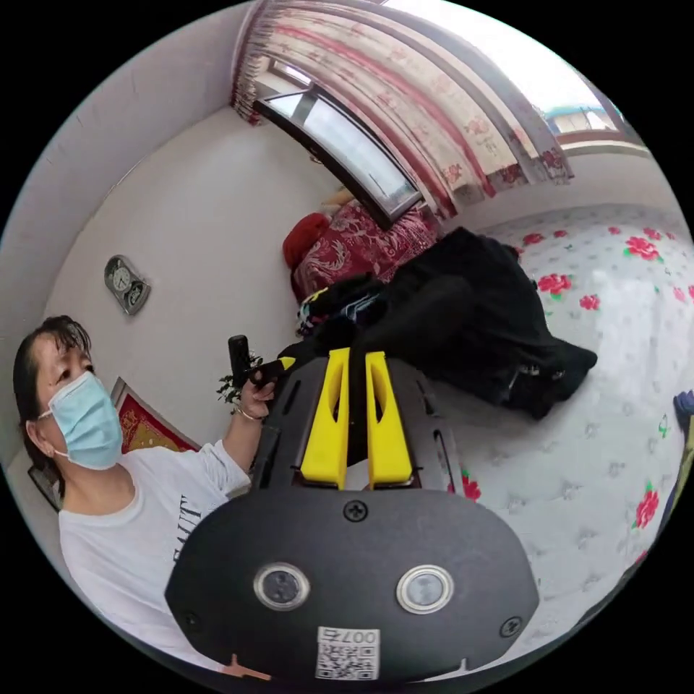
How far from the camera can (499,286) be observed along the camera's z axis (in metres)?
0.361

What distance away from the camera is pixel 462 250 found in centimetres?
39.6
